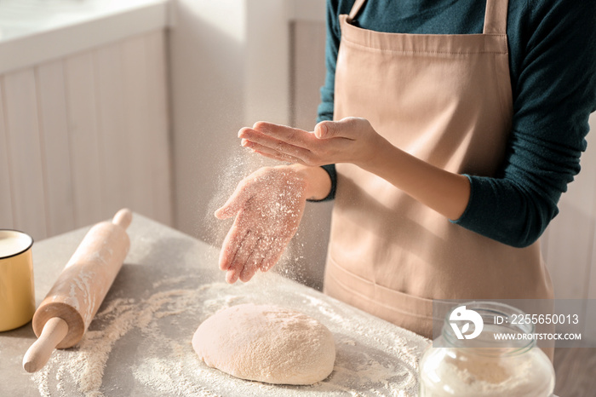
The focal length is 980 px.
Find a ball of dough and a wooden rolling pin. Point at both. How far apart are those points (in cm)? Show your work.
Ball of dough: pixel (266, 345), depth ≈ 130.5 cm
Wooden rolling pin: pixel (79, 290), depth ≈ 138.1 cm
Difference in the image plane ≈ 27.3 cm
Depth difference = 138.1 - 130.5 = 7.6 cm
Distance = √(difference in the image plane² + depth difference²) = √(27.3² + 7.6²) = 28.3 cm
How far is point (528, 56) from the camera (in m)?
1.35
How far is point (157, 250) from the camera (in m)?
1.68
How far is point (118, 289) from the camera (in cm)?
153.4
